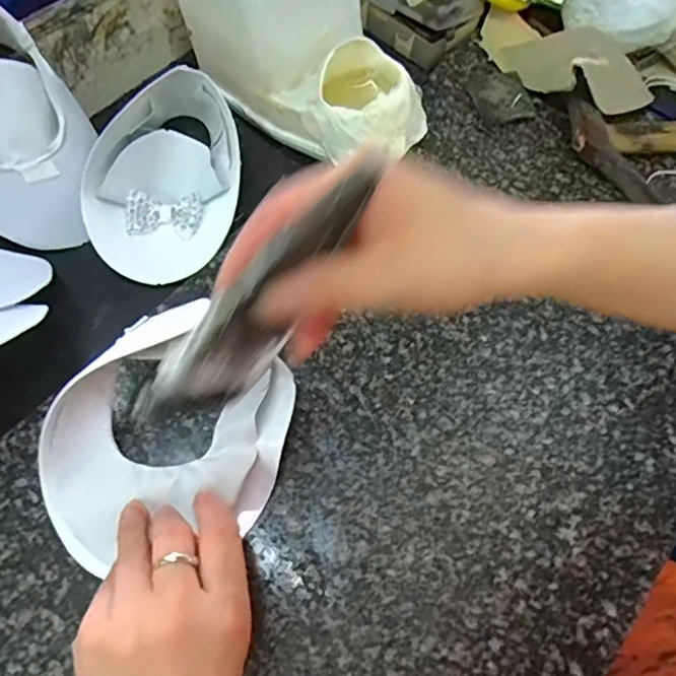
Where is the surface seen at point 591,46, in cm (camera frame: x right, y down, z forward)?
(20.7, -23.8, 47.0)

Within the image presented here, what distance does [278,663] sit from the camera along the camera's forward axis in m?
0.30

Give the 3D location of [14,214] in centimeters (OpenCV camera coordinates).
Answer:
(-23.4, -8.9, 41.7)

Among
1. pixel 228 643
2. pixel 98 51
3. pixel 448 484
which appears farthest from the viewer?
pixel 98 51

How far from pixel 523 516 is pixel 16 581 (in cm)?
29.0

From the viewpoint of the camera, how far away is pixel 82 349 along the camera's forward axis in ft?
1.31

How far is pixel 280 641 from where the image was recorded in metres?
0.31

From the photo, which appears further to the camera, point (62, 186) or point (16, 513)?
point (62, 186)

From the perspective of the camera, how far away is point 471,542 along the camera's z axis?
0.34m

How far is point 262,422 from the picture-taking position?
1.088ft

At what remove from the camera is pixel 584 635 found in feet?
1.03

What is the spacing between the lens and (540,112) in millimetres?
494

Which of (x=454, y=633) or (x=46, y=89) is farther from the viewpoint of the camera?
(x=46, y=89)

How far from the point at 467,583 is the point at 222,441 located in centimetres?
16.1

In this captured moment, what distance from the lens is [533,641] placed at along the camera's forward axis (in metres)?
0.31

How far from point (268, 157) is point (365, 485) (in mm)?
293

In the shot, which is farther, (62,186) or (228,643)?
(62,186)

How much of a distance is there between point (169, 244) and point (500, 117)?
0.29m

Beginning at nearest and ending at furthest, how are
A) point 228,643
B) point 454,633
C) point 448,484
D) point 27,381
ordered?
point 228,643
point 454,633
point 448,484
point 27,381

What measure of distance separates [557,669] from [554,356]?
0.614 feet

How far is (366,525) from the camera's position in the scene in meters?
0.34

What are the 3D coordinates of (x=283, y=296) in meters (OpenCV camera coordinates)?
(-0.022, -0.017, 0.236)

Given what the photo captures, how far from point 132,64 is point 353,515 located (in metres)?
0.43
